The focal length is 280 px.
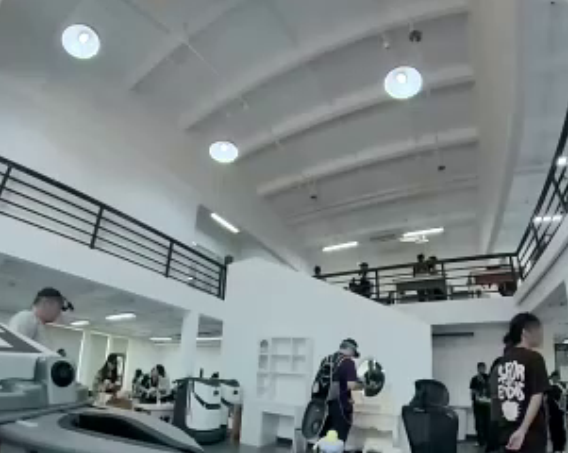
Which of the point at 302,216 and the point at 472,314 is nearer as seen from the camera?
the point at 472,314

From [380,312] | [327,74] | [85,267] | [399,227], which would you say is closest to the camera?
[85,267]

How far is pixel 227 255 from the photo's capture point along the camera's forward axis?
7027 mm

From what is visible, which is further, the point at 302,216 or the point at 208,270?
the point at 302,216

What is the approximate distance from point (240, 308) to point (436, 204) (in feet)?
20.066

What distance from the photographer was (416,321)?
13.674 feet

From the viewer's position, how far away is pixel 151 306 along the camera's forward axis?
4.809 metres

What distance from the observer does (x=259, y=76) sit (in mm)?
5286

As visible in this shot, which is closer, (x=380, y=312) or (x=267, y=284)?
(x=380, y=312)

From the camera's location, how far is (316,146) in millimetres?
6973

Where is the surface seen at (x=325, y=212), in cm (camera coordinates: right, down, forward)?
(119.1, -42.0, 857.8)

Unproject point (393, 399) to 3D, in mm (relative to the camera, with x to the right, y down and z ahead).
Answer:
(1766, 2444, 3699)

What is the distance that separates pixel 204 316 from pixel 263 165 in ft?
13.261

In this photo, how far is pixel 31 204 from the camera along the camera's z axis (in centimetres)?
329.4

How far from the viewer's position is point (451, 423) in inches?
54.16

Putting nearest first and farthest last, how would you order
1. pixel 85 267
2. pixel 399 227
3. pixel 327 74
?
pixel 85 267 < pixel 327 74 < pixel 399 227

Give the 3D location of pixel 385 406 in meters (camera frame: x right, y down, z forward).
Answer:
(1.665, 2.571, 3.680)

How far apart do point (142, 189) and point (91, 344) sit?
4.892m

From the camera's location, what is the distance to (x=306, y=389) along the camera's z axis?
13.572ft

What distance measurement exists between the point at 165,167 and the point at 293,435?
5.561 m

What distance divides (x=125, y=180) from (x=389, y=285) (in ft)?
19.411

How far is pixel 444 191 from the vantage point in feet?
24.911

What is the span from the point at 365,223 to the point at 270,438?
21.925ft
